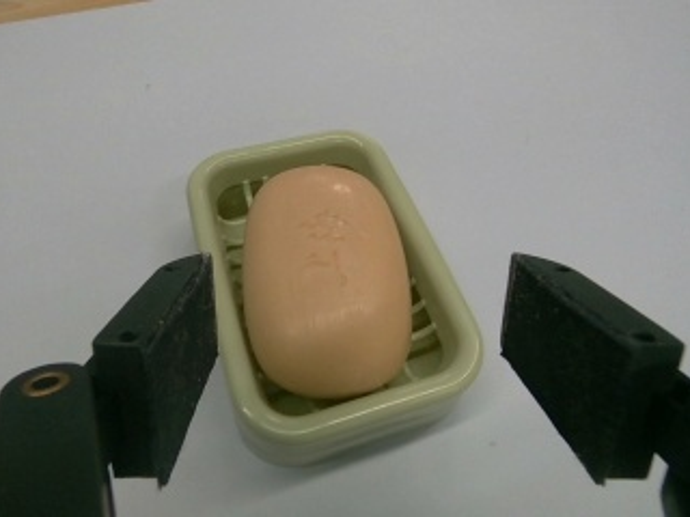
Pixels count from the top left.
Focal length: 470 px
I'd like to know which is nearer the camera: the spot at pixel <337, 188> or the spot at pixel <335, 162>.
spot at pixel <337, 188>
Tell me the distance from the camera to the spot at pixel <74, 29>. Give it in centimeters.
28.2
Can you tell how far the spot at pixel <246, 261> is from the camera? Give it in centimeters.
16.2
The spot at pixel <337, 188> and the spot at pixel <365, 220>: distance? Give it in centimeters.
1.7
